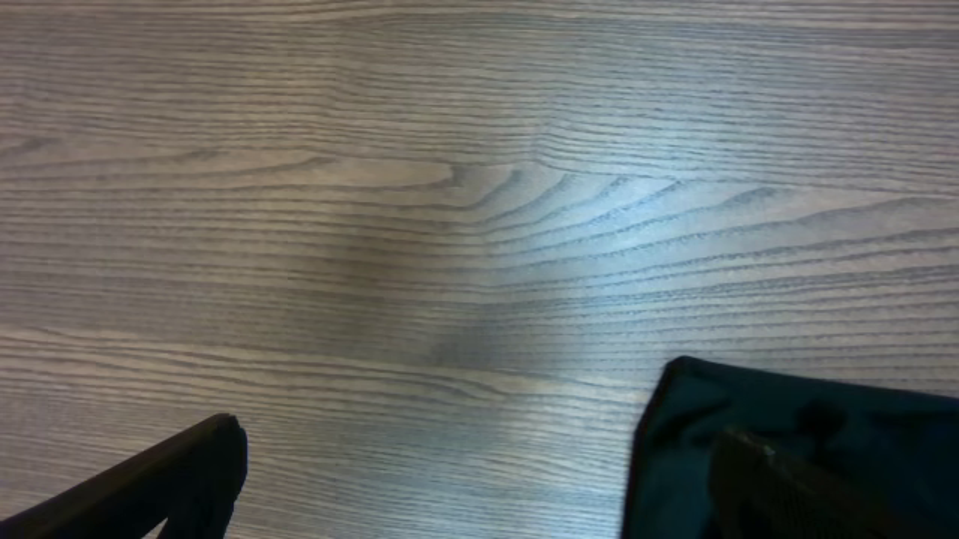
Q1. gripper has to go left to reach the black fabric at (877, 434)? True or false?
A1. False.

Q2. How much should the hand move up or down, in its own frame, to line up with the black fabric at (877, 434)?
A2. 13.7 centimetres down.

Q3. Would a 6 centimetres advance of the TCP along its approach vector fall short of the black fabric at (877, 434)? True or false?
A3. True.

